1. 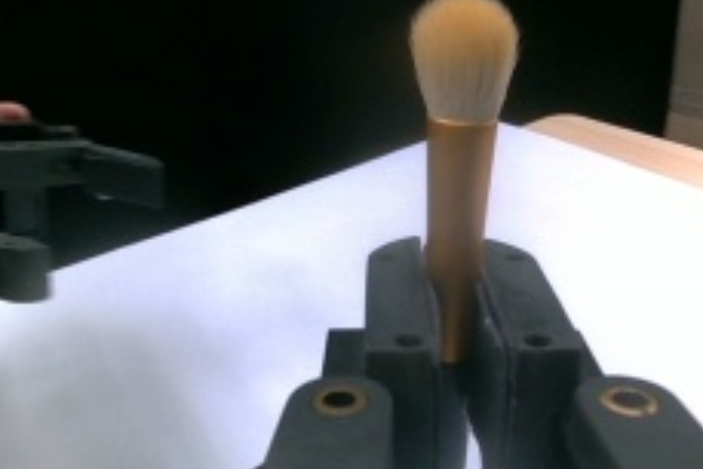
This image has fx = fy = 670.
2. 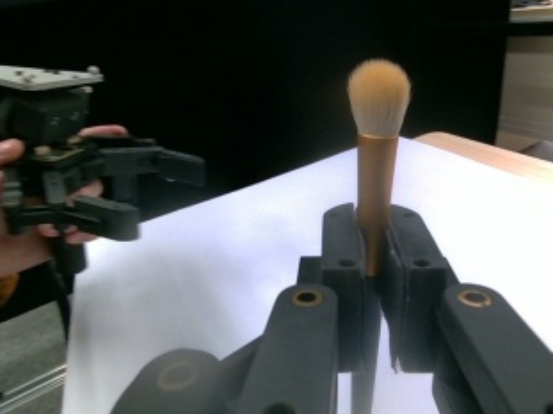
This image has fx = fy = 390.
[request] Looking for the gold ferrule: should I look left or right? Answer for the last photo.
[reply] Right
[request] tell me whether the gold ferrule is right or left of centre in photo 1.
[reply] Right
